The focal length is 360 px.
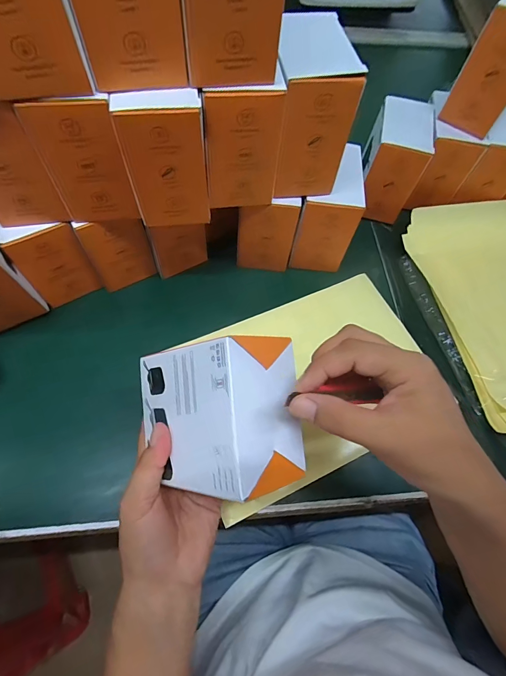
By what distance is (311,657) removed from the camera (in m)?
0.316

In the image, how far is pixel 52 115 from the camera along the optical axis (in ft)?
0.826

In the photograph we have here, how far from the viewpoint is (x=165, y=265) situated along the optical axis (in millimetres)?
427

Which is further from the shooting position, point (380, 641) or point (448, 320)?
point (448, 320)

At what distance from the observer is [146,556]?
0.252m

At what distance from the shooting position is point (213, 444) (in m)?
0.232

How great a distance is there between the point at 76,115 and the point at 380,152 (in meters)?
0.338

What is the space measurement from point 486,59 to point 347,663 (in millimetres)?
575

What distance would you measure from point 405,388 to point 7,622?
1105 mm

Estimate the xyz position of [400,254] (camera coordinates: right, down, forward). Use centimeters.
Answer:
(19.5, -10.9, 47.7)

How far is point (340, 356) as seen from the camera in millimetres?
229

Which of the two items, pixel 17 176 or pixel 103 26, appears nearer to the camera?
pixel 103 26

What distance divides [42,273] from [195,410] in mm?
245

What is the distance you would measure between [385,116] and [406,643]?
0.539 meters

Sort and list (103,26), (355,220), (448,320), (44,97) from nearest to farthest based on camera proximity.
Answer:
(103,26), (44,97), (355,220), (448,320)

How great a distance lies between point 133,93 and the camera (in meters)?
0.254

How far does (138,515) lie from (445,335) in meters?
0.371

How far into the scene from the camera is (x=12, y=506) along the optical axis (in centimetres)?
33.3

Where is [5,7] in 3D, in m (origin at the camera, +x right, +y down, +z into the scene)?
(-0.135, -0.180, 0.198)

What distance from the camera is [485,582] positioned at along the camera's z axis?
252 mm

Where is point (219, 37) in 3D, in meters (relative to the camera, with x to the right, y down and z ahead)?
(-0.021, -0.193, 0.234)

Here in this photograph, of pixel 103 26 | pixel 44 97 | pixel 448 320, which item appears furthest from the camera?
pixel 448 320
